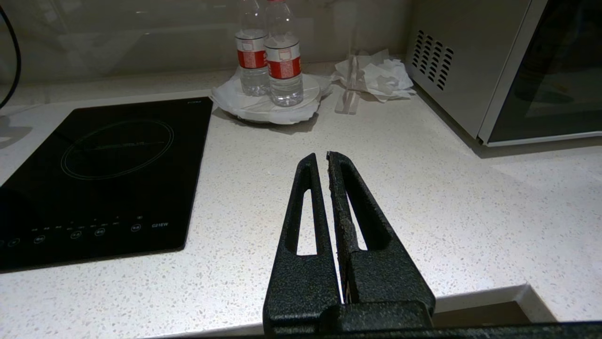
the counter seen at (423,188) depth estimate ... 0.459 m
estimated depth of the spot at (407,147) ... 0.541 m
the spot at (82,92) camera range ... 0.712 m
